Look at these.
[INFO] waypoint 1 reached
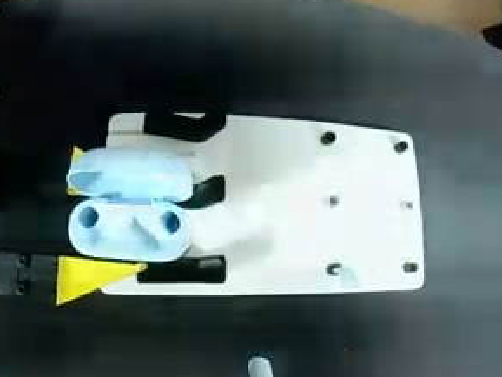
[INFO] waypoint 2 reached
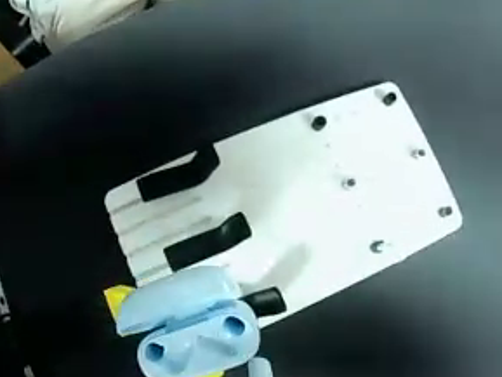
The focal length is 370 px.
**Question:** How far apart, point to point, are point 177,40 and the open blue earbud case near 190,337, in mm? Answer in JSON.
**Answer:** {"result_mm": 313}

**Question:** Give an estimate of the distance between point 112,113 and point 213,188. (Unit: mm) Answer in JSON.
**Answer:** {"result_mm": 127}

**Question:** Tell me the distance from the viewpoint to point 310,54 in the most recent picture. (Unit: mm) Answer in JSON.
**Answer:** {"result_mm": 356}

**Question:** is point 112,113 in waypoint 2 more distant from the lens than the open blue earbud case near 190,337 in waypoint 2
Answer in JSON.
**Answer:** {"result": true}

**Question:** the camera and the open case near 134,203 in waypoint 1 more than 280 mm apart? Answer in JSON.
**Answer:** {"result": false}

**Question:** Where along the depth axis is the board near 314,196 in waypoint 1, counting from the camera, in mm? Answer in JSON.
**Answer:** {"result_mm": 326}

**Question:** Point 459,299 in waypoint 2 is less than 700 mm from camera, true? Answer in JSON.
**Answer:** {"result": true}

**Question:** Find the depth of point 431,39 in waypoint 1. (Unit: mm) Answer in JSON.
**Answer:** {"result_mm": 420}

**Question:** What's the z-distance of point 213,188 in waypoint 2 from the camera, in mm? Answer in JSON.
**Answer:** {"result_mm": 311}

